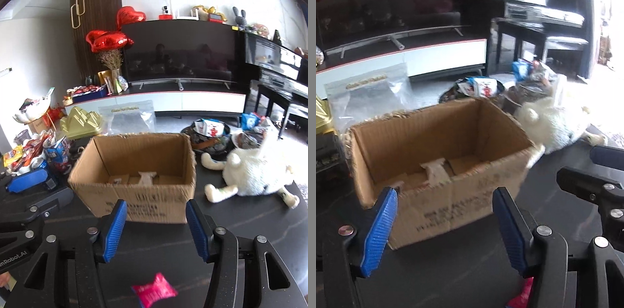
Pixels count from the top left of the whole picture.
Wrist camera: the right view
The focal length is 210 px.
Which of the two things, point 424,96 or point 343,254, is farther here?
point 424,96

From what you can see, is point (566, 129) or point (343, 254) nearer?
point (343, 254)

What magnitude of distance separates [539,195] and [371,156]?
329 mm

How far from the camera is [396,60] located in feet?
3.931

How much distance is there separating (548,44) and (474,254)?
1724 mm

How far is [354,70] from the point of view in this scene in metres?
1.089

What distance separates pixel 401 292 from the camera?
0.247 meters

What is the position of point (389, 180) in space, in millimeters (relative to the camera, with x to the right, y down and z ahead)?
(-155, 54, 378)

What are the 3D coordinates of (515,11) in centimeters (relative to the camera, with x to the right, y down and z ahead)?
(37.4, -104.0, 123.6)

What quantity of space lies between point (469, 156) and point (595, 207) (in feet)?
1.002

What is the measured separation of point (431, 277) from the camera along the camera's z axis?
0.272 m

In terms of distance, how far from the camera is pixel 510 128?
318 millimetres

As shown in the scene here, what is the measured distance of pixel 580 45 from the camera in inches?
65.92

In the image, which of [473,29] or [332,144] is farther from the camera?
[473,29]

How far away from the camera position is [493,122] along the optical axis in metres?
0.354

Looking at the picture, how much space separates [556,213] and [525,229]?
0.333 meters

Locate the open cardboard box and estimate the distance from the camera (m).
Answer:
(441, 165), 0.396 m

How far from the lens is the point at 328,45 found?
108.9 centimetres
